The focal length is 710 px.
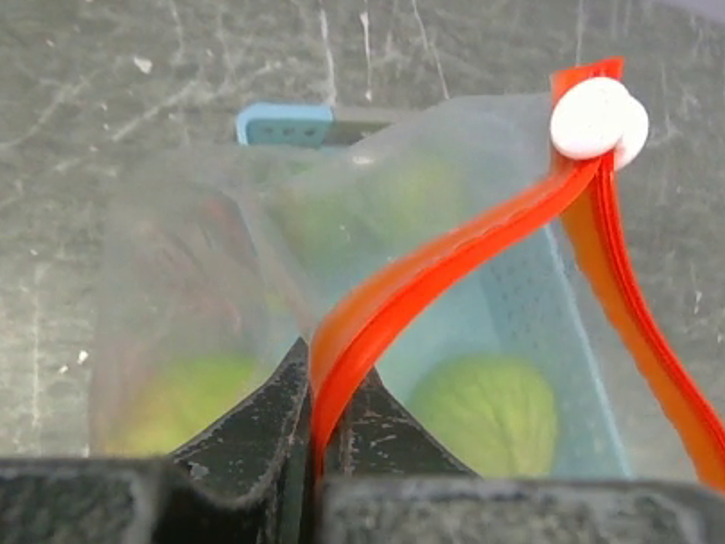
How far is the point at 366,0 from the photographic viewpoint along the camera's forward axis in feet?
2.056

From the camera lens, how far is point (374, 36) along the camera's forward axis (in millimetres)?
612

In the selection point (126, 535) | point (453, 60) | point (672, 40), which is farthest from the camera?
point (672, 40)

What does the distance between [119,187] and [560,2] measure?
519mm

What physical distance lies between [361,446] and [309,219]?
13.63 inches

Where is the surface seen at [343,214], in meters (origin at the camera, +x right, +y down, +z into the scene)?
(-0.011, -0.035, 0.427)

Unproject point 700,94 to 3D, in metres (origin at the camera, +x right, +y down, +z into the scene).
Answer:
(0.378, -0.199, 0.777)

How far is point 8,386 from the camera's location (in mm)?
391

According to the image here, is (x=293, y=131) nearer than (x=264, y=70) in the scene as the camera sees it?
Yes

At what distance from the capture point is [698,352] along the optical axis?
61.2cm

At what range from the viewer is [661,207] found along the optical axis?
67.3 centimetres

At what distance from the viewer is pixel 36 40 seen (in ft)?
1.582

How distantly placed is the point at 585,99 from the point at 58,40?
45.8 cm

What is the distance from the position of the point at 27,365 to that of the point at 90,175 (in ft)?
0.432

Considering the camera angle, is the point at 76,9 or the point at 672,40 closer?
the point at 76,9

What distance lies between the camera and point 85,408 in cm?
40.2

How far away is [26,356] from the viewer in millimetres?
401

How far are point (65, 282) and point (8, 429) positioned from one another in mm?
91

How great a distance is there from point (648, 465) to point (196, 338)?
0.355 m

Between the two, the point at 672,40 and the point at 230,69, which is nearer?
the point at 230,69

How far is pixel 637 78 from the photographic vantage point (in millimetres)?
743

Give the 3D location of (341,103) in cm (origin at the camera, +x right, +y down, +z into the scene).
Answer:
(-1.7, -13.7, 56.7)

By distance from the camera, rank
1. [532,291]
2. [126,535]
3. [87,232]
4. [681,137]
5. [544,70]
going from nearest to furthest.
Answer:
[126,535], [87,232], [532,291], [544,70], [681,137]
